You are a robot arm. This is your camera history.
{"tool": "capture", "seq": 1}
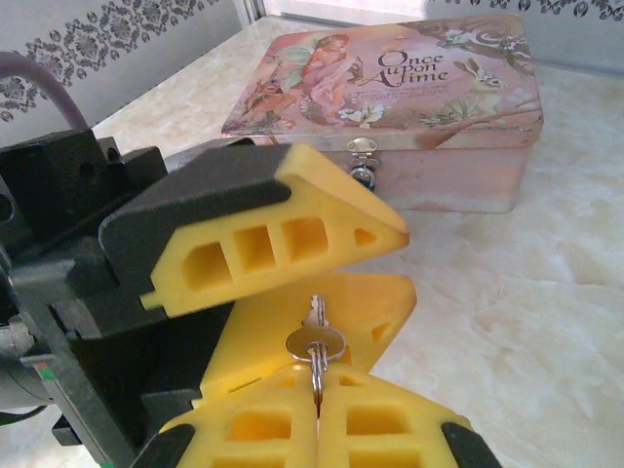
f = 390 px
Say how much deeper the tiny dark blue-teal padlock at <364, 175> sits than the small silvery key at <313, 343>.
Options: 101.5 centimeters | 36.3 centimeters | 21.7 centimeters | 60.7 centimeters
21.7 centimeters
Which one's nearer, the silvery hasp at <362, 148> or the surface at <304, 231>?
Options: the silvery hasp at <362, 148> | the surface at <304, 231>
the surface at <304, 231>
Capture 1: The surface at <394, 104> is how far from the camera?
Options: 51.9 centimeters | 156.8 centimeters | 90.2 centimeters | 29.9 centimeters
29.9 centimeters
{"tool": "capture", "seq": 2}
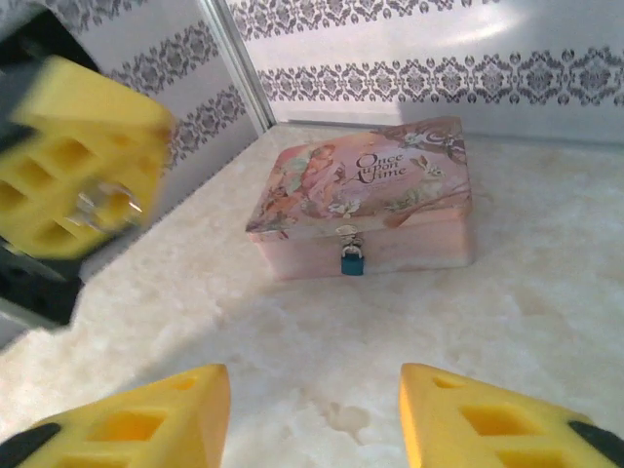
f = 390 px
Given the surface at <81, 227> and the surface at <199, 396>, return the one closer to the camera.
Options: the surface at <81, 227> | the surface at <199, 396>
the surface at <199, 396>
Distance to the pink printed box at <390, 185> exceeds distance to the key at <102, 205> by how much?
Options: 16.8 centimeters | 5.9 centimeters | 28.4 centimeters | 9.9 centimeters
28.4 centimeters
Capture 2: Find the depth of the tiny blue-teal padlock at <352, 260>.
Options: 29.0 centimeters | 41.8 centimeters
41.8 centimeters
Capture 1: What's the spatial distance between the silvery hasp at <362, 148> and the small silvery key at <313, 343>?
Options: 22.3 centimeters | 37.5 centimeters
22.3 centimeters
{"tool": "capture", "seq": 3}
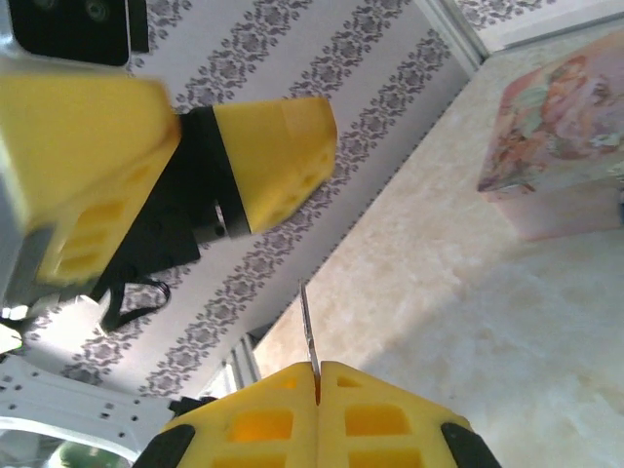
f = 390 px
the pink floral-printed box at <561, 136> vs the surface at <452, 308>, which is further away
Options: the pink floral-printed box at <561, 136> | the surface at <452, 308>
the surface at <452, 308>
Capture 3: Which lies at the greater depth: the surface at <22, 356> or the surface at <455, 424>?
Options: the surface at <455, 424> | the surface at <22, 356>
the surface at <22, 356>
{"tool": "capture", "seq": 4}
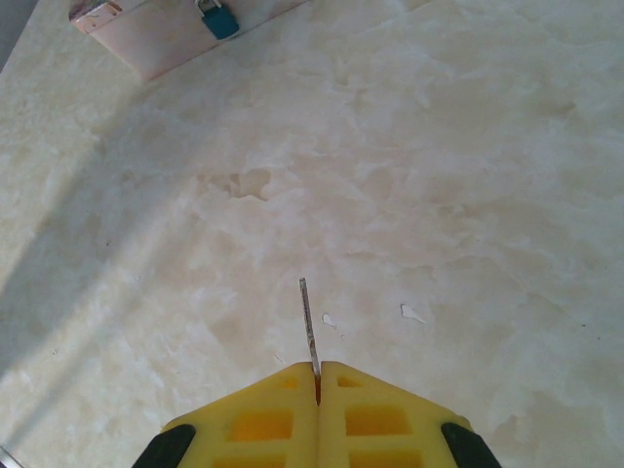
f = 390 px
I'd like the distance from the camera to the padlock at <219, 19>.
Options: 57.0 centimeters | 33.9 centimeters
33.9 centimeters
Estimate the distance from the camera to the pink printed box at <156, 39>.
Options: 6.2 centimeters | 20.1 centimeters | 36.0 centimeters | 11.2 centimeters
36.0 centimeters
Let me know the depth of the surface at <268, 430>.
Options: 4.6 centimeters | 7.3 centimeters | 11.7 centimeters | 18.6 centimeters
7.3 centimeters
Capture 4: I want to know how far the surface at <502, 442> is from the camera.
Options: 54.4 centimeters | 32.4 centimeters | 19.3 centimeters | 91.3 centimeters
19.3 centimeters
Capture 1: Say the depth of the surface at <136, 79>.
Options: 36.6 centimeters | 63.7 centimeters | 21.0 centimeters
63.7 centimeters
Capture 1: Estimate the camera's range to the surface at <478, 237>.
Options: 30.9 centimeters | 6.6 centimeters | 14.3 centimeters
30.9 centimeters
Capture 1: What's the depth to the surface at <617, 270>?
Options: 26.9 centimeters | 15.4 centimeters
26.9 centimeters
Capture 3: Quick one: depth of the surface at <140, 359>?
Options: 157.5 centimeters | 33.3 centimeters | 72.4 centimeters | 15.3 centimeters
72.4 centimeters
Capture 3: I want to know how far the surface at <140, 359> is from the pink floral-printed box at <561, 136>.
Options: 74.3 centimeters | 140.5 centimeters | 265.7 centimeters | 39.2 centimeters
74.3 centimeters
